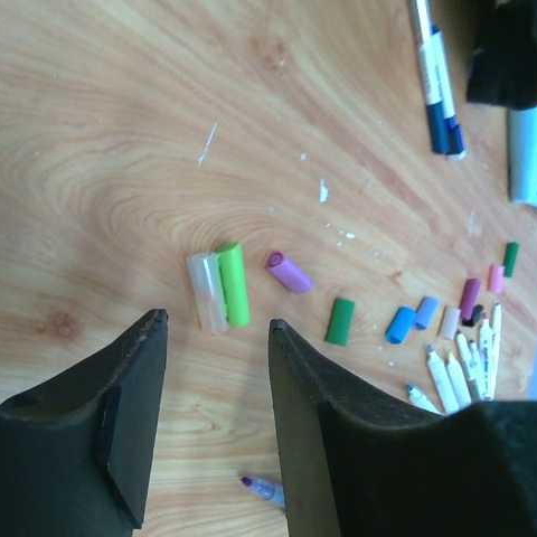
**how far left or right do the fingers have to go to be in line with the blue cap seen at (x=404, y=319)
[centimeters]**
14.4 cm to the right

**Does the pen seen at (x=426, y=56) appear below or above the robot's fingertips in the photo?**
above

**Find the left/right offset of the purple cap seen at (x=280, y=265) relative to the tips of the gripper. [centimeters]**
3.2 cm to the right

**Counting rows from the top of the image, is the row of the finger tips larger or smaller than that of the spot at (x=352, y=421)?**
smaller

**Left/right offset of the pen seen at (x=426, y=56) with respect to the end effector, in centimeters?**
15.0 cm to the right

